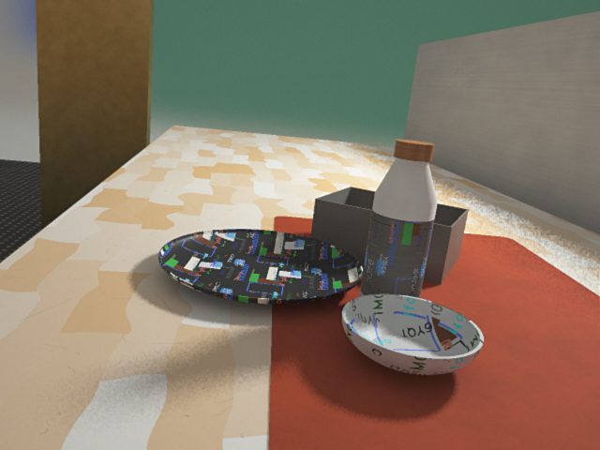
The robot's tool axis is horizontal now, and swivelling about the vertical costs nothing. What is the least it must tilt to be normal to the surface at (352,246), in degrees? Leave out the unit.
0
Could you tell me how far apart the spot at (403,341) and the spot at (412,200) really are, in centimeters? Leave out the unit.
11
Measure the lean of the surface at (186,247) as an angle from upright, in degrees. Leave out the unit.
68
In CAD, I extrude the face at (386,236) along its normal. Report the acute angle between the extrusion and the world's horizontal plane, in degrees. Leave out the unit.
0
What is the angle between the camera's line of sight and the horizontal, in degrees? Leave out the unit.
15
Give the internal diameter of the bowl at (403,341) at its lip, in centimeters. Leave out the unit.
9
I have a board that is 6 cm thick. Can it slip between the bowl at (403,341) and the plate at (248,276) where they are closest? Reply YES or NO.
NO.
